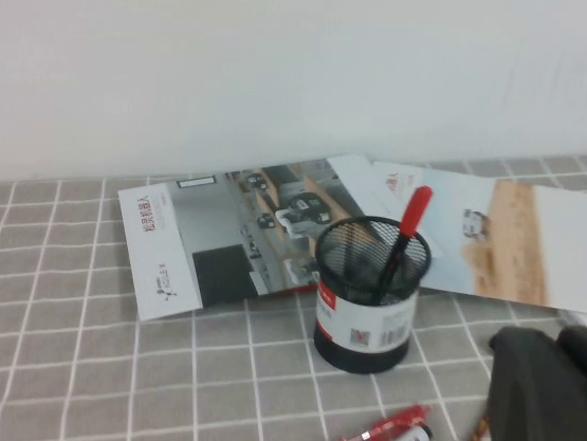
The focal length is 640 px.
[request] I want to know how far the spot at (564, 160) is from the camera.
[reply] 80 cm
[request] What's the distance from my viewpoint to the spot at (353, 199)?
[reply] 69 cm
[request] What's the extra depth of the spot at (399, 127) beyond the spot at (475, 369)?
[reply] 23 cm
